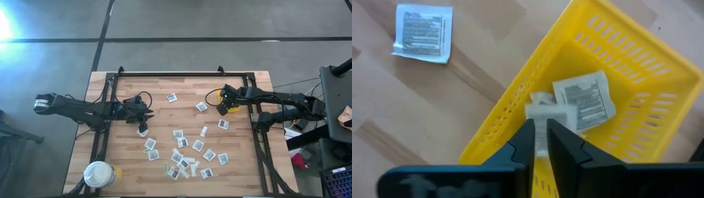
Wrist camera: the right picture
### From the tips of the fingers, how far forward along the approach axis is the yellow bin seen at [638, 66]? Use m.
0.059 meters

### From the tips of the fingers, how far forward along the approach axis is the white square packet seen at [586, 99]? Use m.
0.060 meters

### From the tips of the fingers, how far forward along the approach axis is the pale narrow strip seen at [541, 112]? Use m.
0.044 meters

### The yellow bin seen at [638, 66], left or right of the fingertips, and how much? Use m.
0.086 meters to the right

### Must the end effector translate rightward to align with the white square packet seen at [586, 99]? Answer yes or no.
yes

